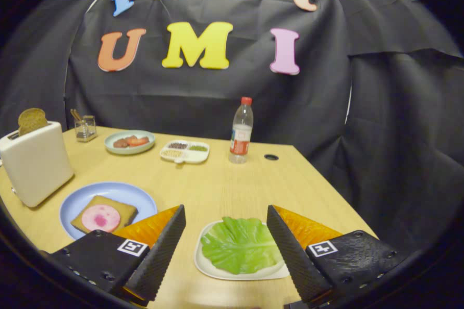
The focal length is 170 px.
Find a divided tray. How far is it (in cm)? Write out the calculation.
Position in the image: (184, 151)
Edge pixels: (159, 151), (209, 151)
Size in the image = 209 - 159 = 50 px
Physical size ≈ 17.7 cm
Distance from the camera = focal length · physical size / size in the image = 170 · 17.7 / 50 = 60.2 cm
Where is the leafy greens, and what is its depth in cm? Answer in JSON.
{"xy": [240, 244], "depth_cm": 20.9}
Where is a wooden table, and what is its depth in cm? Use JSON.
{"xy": [229, 187], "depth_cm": 40.4}
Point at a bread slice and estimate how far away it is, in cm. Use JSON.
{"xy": [119, 208], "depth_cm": 21.3}
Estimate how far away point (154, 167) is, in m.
0.456
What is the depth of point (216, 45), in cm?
75.6
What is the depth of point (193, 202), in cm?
32.9
